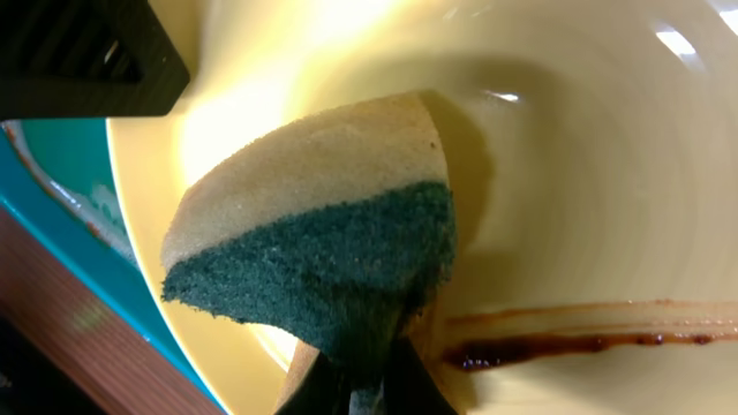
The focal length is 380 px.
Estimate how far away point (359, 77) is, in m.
0.090
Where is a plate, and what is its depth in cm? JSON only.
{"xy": [577, 150], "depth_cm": 7.6}
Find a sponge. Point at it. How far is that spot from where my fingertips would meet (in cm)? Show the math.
Where the fingertips would meet: at (364, 343), depth ≈ 9.5 cm
Sponge: at (334, 231), depth ≈ 7.1 cm
Ahead = object depth - fingertip depth = 7.1 - 9.5 = -2.4 cm
Right of the fingertips ≈ -0.6 cm
Down from the fingertips ≈ -3.0 cm
Distance = sqrt(ahead^2 + right^2 + down^2) = sqrt((-2.4)^2 + (-0.6)^2 + (-3.0)^2) = 3.9 cm
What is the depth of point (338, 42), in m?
0.090
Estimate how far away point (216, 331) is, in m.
0.134
